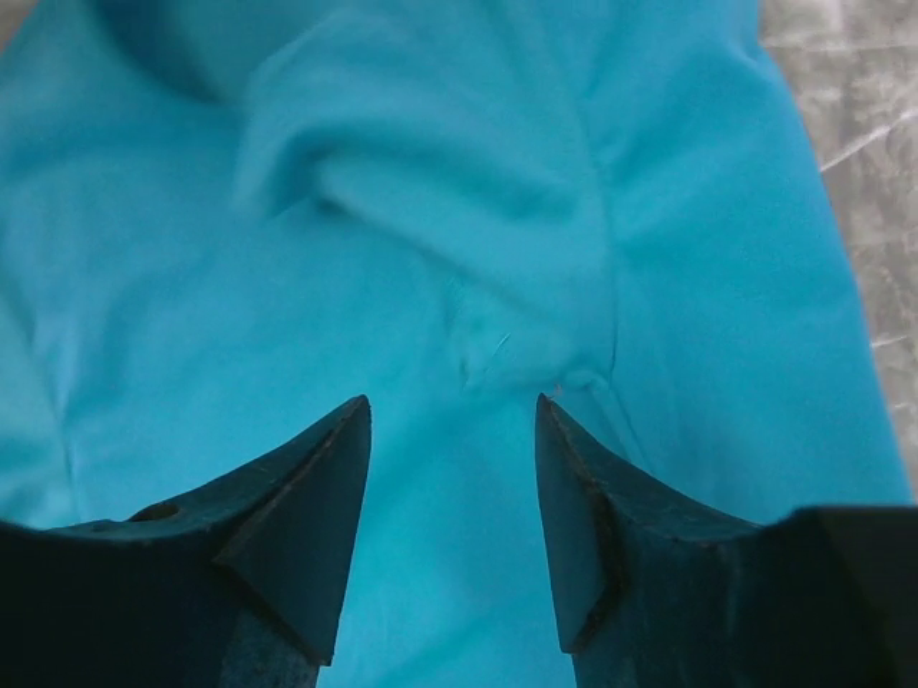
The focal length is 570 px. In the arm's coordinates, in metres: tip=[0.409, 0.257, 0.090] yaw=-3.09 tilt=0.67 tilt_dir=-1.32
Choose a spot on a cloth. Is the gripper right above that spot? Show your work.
Cloth: at (451, 211)
Spot straight below the gripper: (485, 352)
Gap right in the image: about -0.011 m
Gap up in the image: about 0.052 m
Image right, in the arm's axes = (cos(yaw), sin(yaw)) = (cos(-3.09), sin(-3.09)) = (-0.999, -0.052)
Image up, in the arm's axes = (-sin(yaw), cos(yaw)) = (0.052, -0.999)
Move = gap right * image right + gap up * image up = -0.011 * (-0.999, -0.052) + 0.052 * (0.052, -0.999) = (0.014, -0.051) m
Goal = tip + move = (0.409, 0.257) + (0.014, -0.051) = (0.423, 0.206) m
Distance to move = sqrt(0.014^2 + (-0.051)^2) = 0.053 m
Lined up (within 0.02 m)? 0.053 >= 0.02, so no
